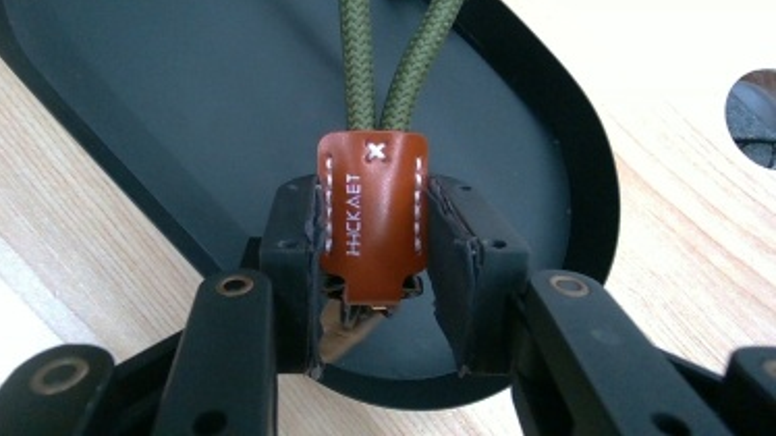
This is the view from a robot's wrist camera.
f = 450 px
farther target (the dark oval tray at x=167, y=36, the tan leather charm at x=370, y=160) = dark oval tray
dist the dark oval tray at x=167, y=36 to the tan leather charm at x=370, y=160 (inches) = 6
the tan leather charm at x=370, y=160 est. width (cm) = 2
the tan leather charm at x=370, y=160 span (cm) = 3
